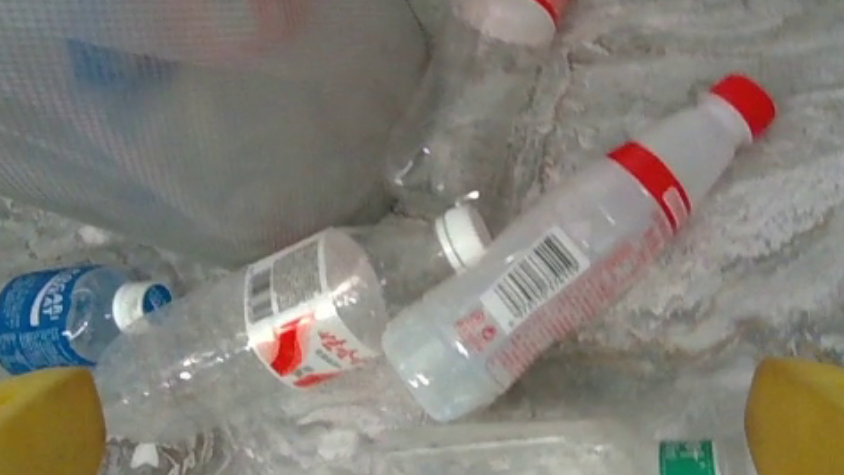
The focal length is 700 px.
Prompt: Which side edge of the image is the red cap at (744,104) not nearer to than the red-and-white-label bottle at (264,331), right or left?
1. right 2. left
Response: 2

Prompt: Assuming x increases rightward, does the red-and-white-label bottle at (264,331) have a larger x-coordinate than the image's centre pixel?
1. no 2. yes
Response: 1

